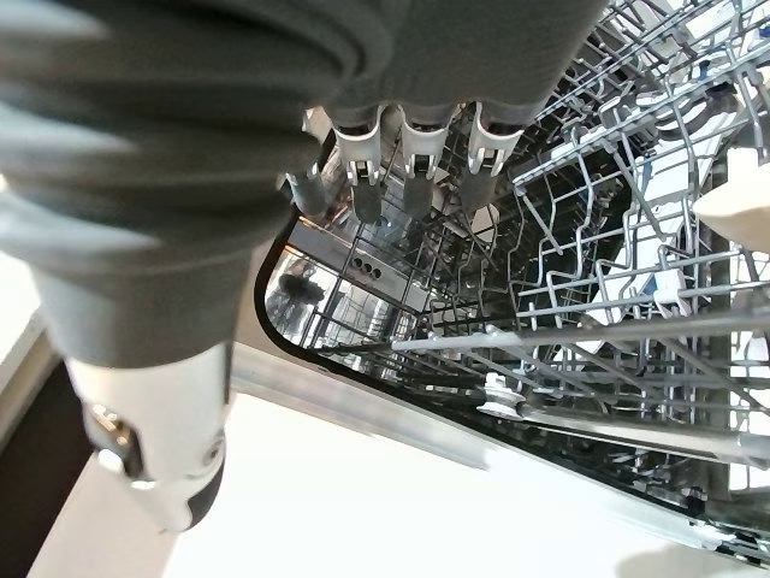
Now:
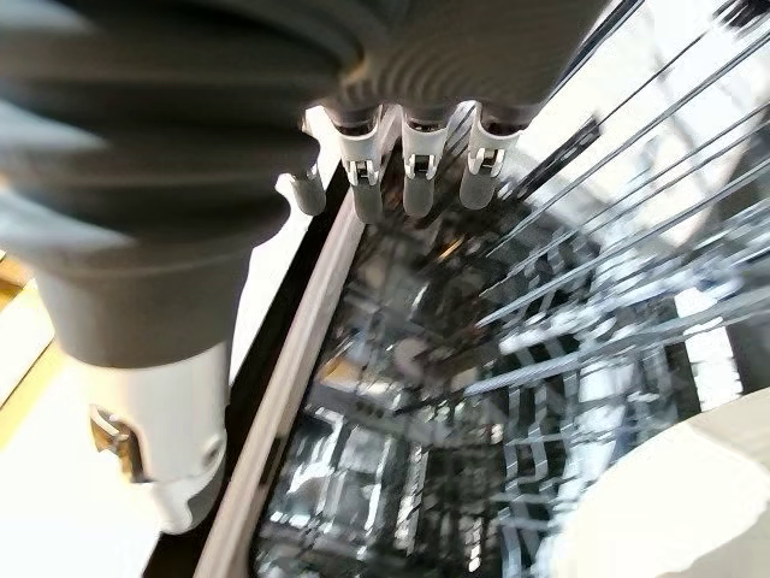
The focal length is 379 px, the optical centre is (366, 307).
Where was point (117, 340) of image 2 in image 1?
on the gripper
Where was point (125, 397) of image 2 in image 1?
on the gripper
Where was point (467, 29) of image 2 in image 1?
on the gripper
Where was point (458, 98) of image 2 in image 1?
on the gripper
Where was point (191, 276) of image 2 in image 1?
on the gripper
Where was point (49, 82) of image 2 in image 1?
on the gripper
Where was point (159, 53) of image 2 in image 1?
on the gripper
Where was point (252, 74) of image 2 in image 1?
on the gripper
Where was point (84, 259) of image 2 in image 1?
on the gripper
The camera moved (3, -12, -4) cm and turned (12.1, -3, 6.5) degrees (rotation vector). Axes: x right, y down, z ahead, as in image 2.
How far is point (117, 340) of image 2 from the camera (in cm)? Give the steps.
Same point in image 1: it moves with the camera, so can't triangulate
Depth ≈ 5.9 cm
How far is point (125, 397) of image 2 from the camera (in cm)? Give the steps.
Same point in image 1: it moves with the camera, so can't triangulate
Depth ≈ 6.5 cm
